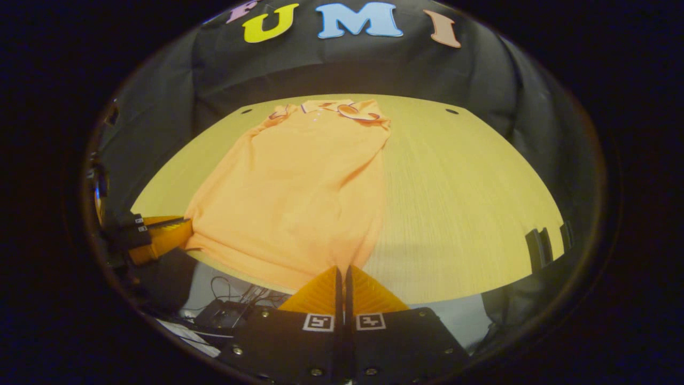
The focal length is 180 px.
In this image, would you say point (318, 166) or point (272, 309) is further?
point (318, 166)

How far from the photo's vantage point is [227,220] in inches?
6.92

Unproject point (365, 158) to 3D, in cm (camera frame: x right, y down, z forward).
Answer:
(3.3, -6.5, 24.6)

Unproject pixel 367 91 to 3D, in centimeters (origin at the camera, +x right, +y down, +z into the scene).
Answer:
(10.4, -50.3, 58.7)

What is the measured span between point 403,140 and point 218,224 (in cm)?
33.8

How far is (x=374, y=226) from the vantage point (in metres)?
0.173

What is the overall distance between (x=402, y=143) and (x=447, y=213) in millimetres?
174

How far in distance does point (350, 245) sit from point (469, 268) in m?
0.134

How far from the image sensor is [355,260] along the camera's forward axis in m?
0.148

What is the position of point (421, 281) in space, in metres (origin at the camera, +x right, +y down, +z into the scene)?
(0.073, 0.089, 0.128)

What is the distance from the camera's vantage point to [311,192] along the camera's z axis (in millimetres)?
203

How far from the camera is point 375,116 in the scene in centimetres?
31.9

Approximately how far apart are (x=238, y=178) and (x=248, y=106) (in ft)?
2.206

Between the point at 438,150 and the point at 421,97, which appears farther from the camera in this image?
the point at 421,97

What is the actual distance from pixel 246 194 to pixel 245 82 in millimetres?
807

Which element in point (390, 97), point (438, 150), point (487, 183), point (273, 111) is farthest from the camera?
point (390, 97)

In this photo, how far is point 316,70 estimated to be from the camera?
523 millimetres

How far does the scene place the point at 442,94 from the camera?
0.524 metres

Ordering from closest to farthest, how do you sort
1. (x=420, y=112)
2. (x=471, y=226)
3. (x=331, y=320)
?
1. (x=331, y=320)
2. (x=471, y=226)
3. (x=420, y=112)

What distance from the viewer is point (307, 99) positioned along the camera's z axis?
57.2 cm

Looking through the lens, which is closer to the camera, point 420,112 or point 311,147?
point 311,147

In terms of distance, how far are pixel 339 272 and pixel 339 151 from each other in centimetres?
20.7

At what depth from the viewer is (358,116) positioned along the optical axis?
34.9 centimetres
